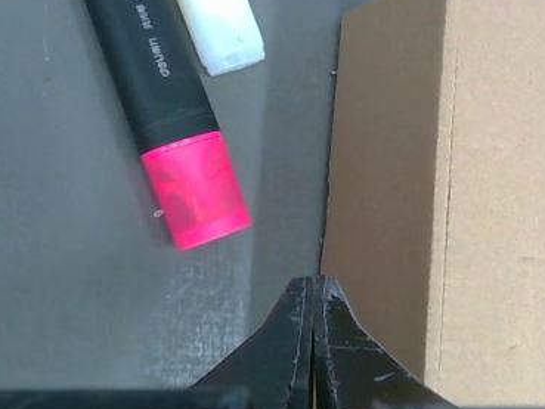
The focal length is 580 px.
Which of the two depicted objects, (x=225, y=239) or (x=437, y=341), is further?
(x=225, y=239)

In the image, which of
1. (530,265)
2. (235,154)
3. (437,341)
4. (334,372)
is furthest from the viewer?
(235,154)

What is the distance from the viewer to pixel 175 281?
19.0cm

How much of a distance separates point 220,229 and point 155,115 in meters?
0.040

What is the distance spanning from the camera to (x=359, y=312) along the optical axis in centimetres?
19.1

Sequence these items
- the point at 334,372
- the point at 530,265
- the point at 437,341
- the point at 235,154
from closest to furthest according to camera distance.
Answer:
the point at 334,372, the point at 437,341, the point at 530,265, the point at 235,154

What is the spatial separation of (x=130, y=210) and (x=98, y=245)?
1.5 cm

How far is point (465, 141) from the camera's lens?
0.576 ft

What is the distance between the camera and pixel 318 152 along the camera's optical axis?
0.221 meters

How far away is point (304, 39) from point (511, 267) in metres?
0.114

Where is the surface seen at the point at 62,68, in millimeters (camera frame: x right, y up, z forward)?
(-63, 41, 179)

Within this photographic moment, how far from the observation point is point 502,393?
0.569ft

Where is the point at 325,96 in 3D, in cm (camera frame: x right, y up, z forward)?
(2.1, 4.2, 22.5)

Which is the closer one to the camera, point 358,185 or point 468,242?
point 468,242

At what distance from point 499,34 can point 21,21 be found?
5.85 inches

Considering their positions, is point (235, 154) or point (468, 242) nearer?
point (468, 242)

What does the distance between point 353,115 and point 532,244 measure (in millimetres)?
77

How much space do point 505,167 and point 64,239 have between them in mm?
139

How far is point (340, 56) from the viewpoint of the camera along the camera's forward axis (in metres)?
0.228

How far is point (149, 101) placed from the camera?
0.176 meters

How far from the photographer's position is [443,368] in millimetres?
163

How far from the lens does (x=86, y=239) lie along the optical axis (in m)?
0.178

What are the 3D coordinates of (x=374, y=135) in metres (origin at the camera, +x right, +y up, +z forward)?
(0.036, 0.024, 0.200)
